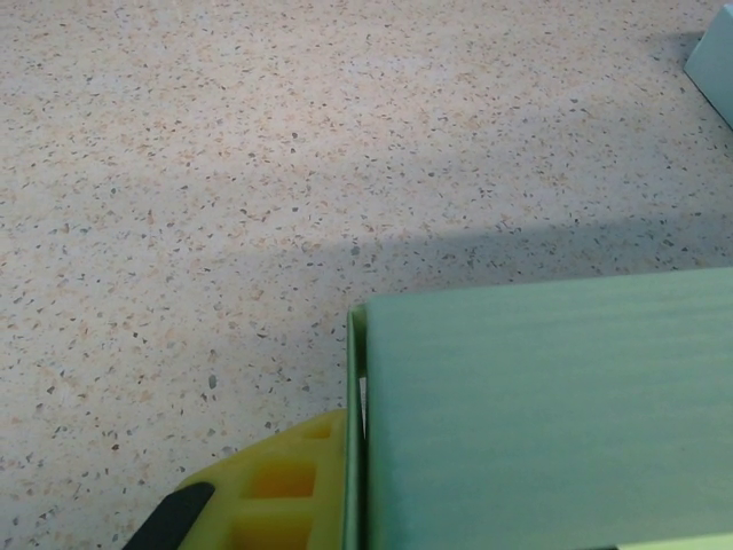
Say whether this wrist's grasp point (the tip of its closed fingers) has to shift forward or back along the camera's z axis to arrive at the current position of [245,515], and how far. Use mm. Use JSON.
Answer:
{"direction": "back", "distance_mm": 36}

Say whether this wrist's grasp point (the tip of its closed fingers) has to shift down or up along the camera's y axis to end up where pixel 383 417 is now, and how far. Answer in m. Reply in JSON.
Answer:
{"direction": "up", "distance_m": 0.018}

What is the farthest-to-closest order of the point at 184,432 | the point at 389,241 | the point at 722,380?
1. the point at 389,241
2. the point at 184,432
3. the point at 722,380

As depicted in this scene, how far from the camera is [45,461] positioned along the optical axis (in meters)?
0.164

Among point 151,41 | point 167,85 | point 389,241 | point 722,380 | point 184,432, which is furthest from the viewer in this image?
point 151,41

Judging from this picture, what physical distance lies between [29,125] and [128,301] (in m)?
0.140

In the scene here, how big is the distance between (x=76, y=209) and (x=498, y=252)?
0.211 metres

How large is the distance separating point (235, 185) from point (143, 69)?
0.118 metres

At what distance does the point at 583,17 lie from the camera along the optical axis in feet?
1.030

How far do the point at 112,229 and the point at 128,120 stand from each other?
0.077m

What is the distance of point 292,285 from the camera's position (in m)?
0.203

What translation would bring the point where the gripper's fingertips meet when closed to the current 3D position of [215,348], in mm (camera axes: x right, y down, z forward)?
(-65, -3, 94)

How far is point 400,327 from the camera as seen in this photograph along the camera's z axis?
62mm

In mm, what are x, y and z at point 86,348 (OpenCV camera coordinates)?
(-118, 31, 186)

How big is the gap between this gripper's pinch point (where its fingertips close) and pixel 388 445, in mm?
46

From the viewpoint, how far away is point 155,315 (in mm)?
194

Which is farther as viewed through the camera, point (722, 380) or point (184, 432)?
point (184, 432)

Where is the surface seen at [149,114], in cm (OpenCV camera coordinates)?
(-12.6, -9.3, 25.7)

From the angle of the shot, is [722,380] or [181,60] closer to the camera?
[722,380]

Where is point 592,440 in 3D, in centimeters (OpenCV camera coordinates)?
(2.4, 1.8, 4.8)

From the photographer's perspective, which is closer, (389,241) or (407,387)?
(407,387)

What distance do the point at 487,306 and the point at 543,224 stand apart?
17.6 centimetres

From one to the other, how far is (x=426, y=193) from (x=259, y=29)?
0.175 m

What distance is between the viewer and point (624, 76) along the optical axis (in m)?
0.282

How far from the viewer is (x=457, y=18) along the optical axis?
0.310 m

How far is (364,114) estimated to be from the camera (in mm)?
260

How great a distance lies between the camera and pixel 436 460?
48 millimetres
